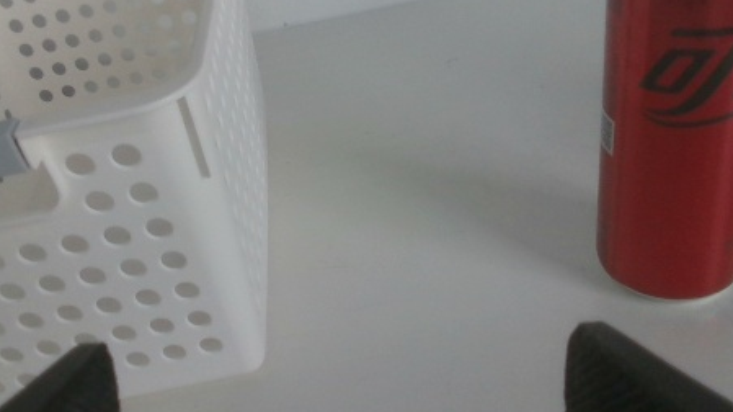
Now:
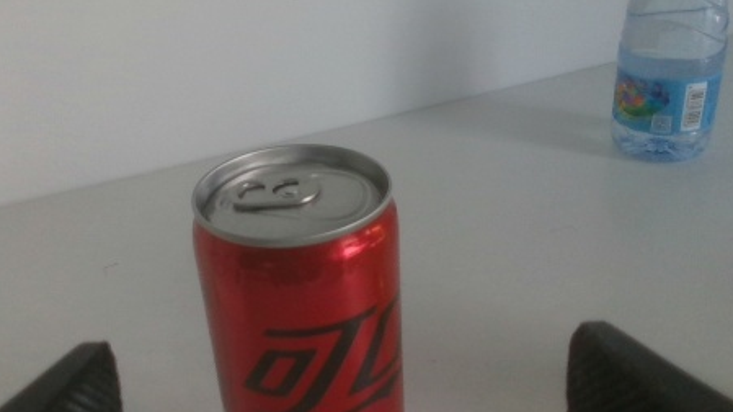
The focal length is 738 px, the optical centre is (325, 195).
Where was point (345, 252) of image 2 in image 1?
out of view
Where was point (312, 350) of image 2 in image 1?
[710, 51]
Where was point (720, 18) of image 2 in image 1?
out of view
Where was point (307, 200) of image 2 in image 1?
out of view
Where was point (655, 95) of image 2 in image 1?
out of view
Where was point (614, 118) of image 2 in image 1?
out of view
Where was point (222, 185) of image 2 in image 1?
out of view
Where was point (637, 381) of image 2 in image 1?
on the gripper
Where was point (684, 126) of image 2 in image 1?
out of view
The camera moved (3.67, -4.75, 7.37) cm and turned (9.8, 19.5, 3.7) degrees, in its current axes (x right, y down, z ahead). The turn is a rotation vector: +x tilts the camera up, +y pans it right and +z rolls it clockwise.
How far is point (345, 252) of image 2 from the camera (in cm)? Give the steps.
In image 1: out of view, so can't triangulate
Depth ~ 18.2 cm
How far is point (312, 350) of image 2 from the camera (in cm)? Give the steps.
In image 1: (710, 51)
Lens distortion: small
With the camera's turn undone = (710, 51) rotated by (-9.8, -19.5, -3.7) degrees = (420, 174)
Shift in y = 174 - 350 = -176 px
Pixels from centre = 174 - 195 = -21 px
Depth = (focal length * move down - pixels from centre * move ahead) / shift = (738 * (-4.75) - (-21) * 7.37) / (-176) = (-3505.5 - (-154.77)) / (-176) = -3350.73 / (-176) = 19.0 cm
